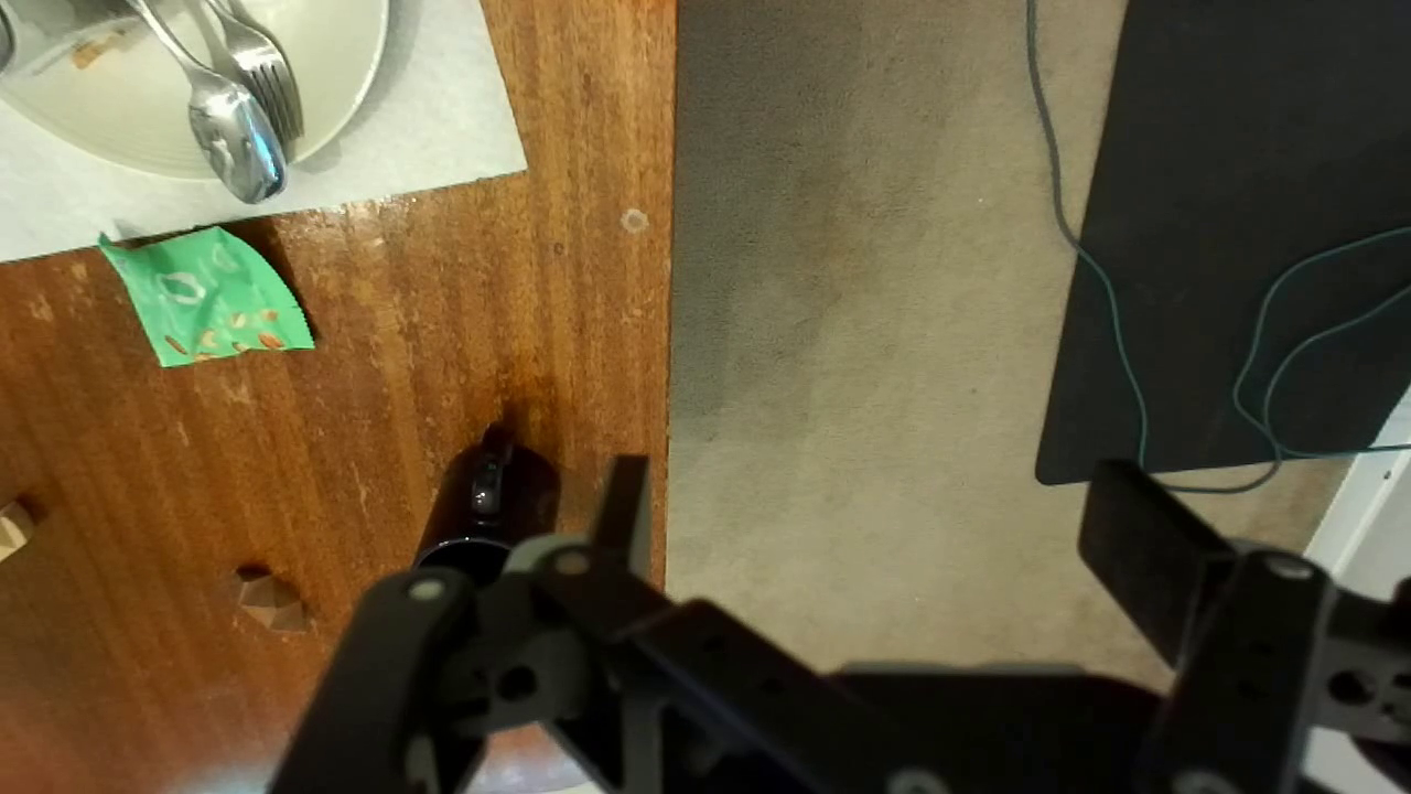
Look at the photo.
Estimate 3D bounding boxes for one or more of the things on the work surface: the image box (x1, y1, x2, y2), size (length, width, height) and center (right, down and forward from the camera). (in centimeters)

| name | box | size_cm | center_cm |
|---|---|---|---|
| green snack wrapper | [98, 227, 314, 367] | [8.3, 8.0, 2.8] | [-28.7, -5.8, 47.1] |

